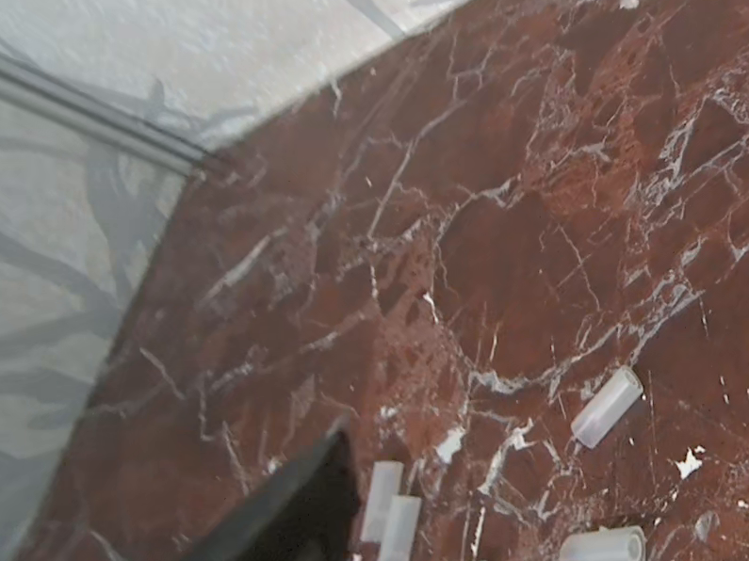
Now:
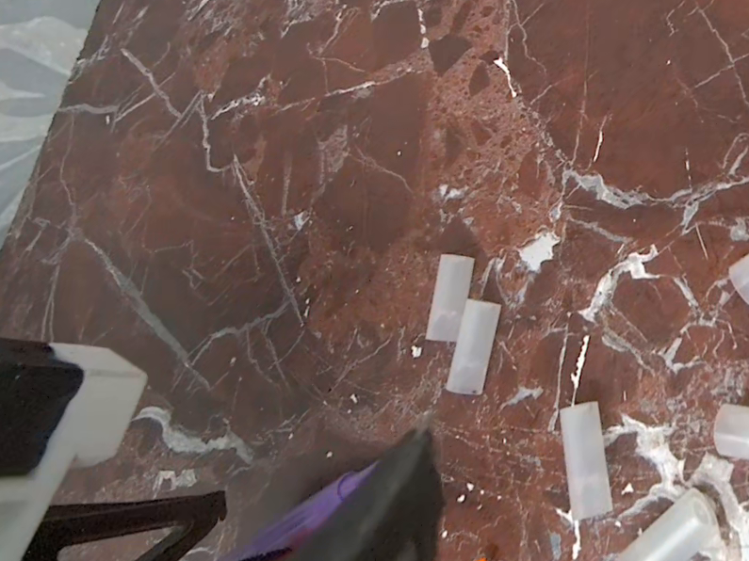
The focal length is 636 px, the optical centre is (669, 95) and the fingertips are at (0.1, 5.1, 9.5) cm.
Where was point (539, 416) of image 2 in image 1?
out of view
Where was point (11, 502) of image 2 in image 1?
out of view
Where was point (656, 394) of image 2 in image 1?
[531, 544]
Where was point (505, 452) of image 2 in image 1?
out of view
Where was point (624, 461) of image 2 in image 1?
out of view
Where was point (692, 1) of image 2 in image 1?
[555, 222]
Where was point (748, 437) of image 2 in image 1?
[582, 554]
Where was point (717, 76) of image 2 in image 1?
[571, 275]
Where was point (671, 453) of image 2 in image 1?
out of view
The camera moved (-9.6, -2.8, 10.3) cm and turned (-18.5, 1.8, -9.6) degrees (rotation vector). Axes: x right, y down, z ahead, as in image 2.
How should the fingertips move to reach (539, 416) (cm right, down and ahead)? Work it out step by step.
In image 1: out of view, so can't triangulate
Depth ~ 26.5 cm
Right of the camera ~ -5.4 cm
Down from the camera ~ 12.5 cm
Offset = (right, down, depth) - fingertips = (-5.4, 12.5, 26.5) - (0.1, 5.1, 9.5) = (-5.5, 7.4, 17.0) cm
Between the fingers? no
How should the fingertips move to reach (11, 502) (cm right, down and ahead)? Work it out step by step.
In image 1: out of view, so can't triangulate
Depth ~ 19.1 cm
Right of the camera ~ -19.8 cm
Down from the camera ~ 11.4 cm
Offset = (right, down, depth) - fingertips = (-19.8, 11.4, 19.1) - (0.1, 5.1, 9.5) = (-19.9, 6.3, 9.6) cm
Between the fingers? no
